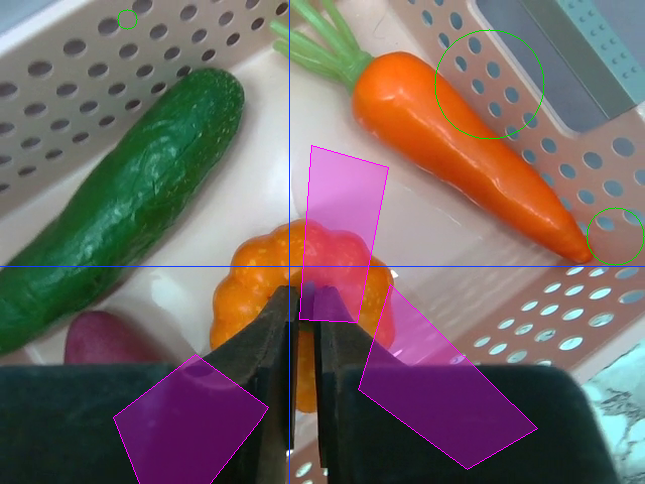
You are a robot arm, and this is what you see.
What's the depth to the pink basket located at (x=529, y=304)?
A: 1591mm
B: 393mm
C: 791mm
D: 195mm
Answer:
D: 195mm
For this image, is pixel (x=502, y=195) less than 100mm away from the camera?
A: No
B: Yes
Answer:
A: No
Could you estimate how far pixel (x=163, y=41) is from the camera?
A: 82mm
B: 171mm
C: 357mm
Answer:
B: 171mm
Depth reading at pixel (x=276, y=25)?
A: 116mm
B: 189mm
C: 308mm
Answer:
B: 189mm
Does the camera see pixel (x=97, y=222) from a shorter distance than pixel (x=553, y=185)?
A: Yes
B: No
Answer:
A: Yes
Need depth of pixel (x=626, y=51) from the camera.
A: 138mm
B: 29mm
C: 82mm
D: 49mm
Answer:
A: 138mm
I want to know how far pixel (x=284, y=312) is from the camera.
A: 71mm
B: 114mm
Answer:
B: 114mm
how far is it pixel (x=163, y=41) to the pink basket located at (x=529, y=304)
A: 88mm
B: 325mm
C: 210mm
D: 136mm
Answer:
C: 210mm
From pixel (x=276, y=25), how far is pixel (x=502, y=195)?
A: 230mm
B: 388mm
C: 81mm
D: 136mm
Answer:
D: 136mm
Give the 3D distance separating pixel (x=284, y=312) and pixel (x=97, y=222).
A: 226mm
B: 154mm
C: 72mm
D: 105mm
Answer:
D: 105mm
